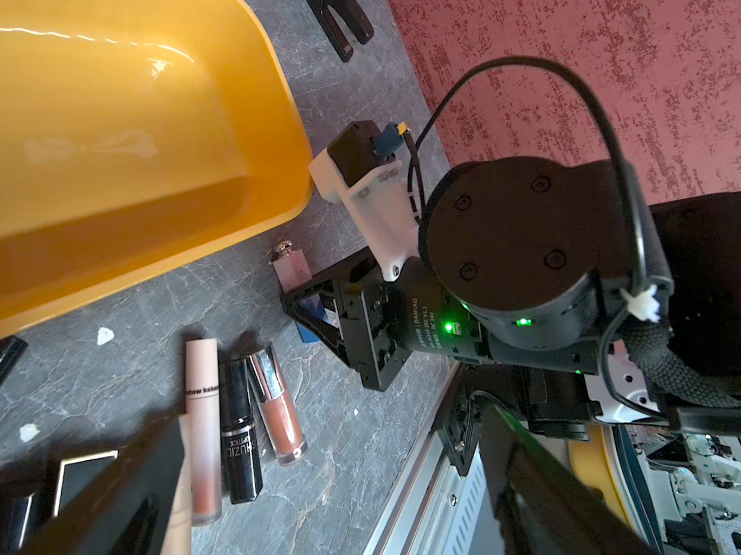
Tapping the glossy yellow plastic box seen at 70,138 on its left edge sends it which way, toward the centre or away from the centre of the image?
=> Toward the centre
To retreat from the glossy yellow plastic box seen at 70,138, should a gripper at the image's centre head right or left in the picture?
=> Right
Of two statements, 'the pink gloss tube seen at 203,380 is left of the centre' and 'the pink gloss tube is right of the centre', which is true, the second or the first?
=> The first
